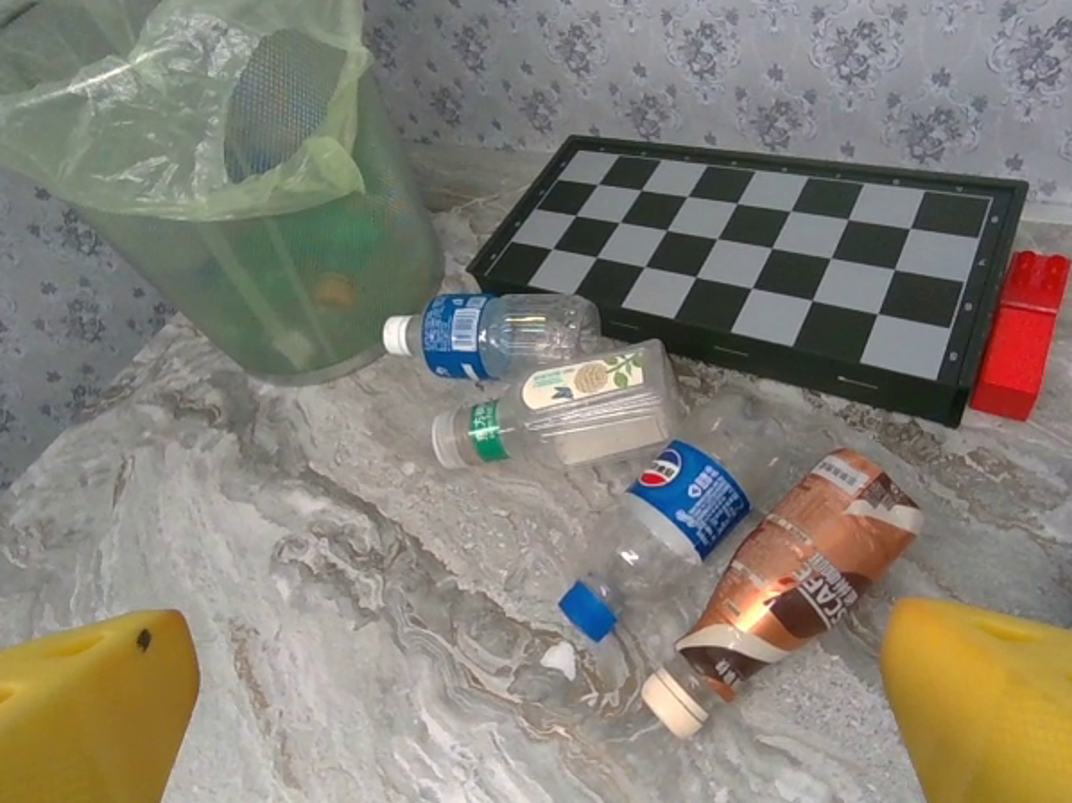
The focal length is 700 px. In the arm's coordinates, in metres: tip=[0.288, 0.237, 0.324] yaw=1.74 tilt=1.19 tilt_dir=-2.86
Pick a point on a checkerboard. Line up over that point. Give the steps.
Checkerboard: at (771, 267)
Where the gripper would land: below the image
Gap right in the image ≈ 0.100 m
Gap up in the image ≈ 0.335 m
Image right, in the arm's axes = (cos(yaw), sin(yaw)) = (cos(1.74), sin(1.74)) = (-0.168, 0.986)
Image up, in the arm's axes = (-sin(yaw), cos(yaw)) = (-0.986, -0.168)
Move = gap right × image right + gap up × image up = 0.100 × (-0.168, 0.986) + 0.335 × (-0.986, -0.168) = (-0.347, 0.042) m
Target = tip + move = (0.288, 0.237) + (-0.347, 0.042) = (-0.059, 0.279) m
Length of the move = √((-0.347)² + 0.042²) = 0.350 m
Lined up already (within 0.02 m)? 0.350 ≥ 0.02, so no
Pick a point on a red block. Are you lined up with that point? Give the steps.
Red block: at (1022, 328)
Where the gripper would land: below the image
Gap right in the image ≈ 0.225 m
Gap up in the image ≈ 0.254 m
Image right, in the arm's axes = (cos(yaw), sin(yaw)) = (cos(1.74), sin(1.74)) = (-0.168, 0.986)
Image up, in the arm's axes = (-sin(yaw), cos(yaw)) = (-0.986, -0.168)
Move = gap right × image right + gap up × image up = 0.225 × (-0.168, 0.986) + 0.254 × (-0.986, -0.168) = (-0.288, 0.179) m
Target = tip + move = (0.288, 0.237) + (-0.288, 0.179) = (0.000, 0.416) m
Length of the move = √((-0.288)² + 0.179²) = 0.339 m
Lined up (within 0.02 m)? 0.339 ≥ 0.02, so no
